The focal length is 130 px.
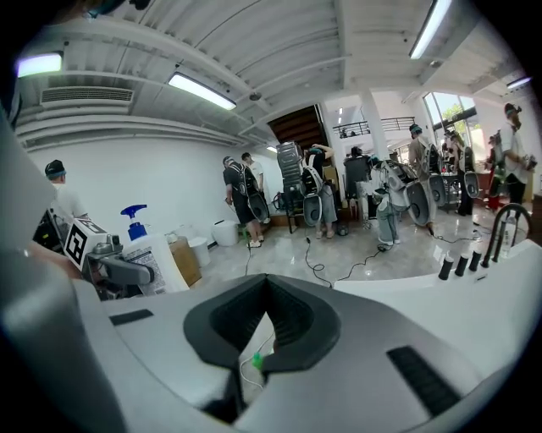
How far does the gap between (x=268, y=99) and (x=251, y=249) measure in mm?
3265

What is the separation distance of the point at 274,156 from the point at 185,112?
4.906m

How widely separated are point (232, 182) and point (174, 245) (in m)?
1.287

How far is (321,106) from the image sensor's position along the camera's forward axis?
2.343m

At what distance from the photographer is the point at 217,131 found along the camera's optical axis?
2652 mm

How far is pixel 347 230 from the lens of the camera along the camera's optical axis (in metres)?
2.044

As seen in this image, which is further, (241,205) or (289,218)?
(289,218)

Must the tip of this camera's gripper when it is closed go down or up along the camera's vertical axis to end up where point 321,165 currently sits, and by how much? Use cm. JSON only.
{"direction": "up", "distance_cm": 79.3}

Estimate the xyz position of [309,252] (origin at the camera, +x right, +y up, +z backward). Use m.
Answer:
(0.626, -0.598, -1.831)

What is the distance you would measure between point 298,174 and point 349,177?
1187 mm

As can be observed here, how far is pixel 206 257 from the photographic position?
2056mm

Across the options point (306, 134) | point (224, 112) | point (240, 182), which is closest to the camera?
point (240, 182)

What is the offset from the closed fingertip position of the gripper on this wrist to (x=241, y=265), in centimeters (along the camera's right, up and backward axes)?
(-39.8, -76.1, -177.9)

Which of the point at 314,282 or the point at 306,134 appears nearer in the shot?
the point at 314,282

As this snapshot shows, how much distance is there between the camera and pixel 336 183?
2470mm

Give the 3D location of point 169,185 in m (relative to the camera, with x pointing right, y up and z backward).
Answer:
(-1.904, 0.528, -2.108)

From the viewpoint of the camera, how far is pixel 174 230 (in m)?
2.120

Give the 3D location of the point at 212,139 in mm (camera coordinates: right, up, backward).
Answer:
(-1445, 1894, -2914)

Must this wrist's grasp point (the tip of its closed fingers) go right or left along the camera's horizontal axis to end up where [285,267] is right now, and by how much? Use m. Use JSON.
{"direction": "right", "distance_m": 0.243}

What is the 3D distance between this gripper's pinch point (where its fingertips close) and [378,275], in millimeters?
1562

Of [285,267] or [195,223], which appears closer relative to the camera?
[285,267]

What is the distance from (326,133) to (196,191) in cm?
334.6

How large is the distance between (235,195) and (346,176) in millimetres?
2482

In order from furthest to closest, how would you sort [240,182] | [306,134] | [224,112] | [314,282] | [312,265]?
1. [306,134]
2. [224,112]
3. [240,182]
4. [312,265]
5. [314,282]

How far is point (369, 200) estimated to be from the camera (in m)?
1.853

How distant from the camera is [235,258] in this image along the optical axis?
214.6 cm

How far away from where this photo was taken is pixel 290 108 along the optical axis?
243.3 cm
